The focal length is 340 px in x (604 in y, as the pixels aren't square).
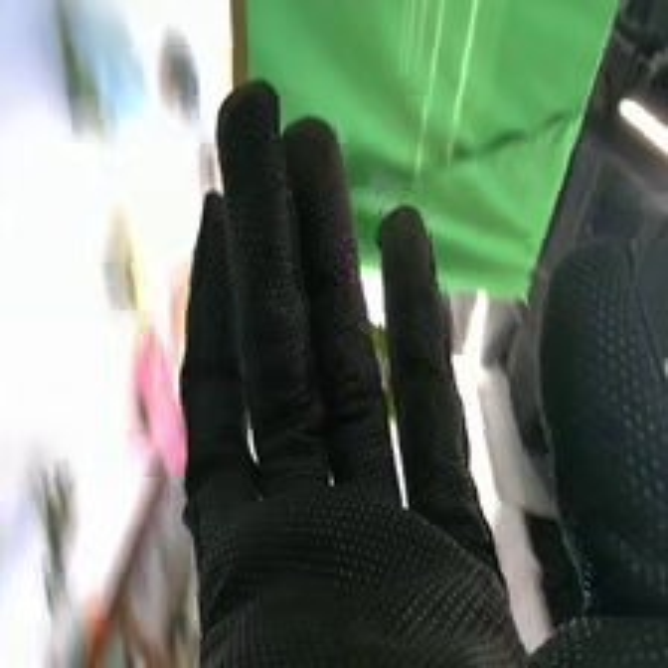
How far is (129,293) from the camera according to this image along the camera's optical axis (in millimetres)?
244

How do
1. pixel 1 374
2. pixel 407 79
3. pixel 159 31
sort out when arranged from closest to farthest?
pixel 1 374
pixel 159 31
pixel 407 79

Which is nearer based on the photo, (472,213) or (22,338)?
(22,338)

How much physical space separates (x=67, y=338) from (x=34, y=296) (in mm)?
25

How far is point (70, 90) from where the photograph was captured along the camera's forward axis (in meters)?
0.18

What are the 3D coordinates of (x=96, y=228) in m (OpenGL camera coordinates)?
(-0.150, 0.036, -0.209)

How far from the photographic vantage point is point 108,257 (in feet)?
0.73

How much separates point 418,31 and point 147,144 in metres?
1.22

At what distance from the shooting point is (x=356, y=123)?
4.525 feet

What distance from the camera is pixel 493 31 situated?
134.4 cm

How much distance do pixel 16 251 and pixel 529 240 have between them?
73.01 inches

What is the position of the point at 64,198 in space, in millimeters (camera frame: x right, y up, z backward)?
(-151, 41, -184)

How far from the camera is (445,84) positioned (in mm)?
1373

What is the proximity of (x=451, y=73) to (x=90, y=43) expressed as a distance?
55.15 inches

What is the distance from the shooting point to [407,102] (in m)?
1.34

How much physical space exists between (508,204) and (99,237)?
170.9 cm

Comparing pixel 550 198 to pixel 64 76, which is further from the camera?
pixel 550 198

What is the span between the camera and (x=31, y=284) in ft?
0.56

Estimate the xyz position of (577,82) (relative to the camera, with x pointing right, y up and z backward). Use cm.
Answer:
(100.7, 59.0, -140.1)

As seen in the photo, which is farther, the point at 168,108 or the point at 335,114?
the point at 335,114

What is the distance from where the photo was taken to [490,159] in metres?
1.53

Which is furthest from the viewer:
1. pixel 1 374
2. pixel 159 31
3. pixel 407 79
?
pixel 407 79

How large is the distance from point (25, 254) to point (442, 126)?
1.49m
